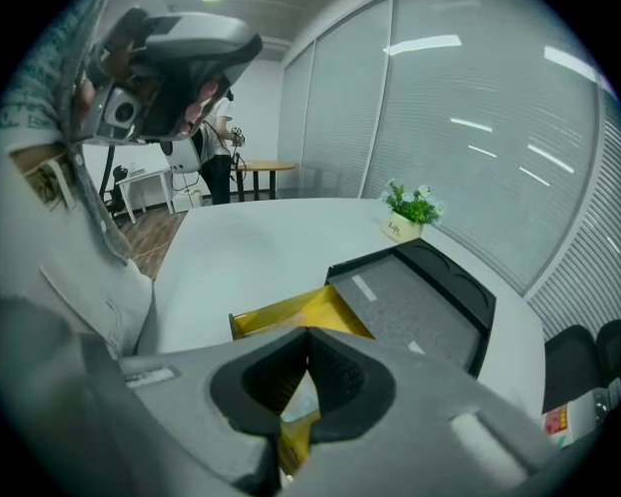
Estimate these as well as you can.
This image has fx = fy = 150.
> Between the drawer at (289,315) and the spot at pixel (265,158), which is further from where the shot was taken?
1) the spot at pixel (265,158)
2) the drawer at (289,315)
1
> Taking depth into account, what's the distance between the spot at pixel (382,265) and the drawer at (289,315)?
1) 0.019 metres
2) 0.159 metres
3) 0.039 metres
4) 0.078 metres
2
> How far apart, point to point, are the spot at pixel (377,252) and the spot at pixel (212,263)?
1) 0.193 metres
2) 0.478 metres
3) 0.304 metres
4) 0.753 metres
3
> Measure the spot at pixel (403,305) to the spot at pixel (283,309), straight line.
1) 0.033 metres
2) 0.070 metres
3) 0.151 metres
3
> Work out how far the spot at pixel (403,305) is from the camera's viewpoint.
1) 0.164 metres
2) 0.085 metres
1
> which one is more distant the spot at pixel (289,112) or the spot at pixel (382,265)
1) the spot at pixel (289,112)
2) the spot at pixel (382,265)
1
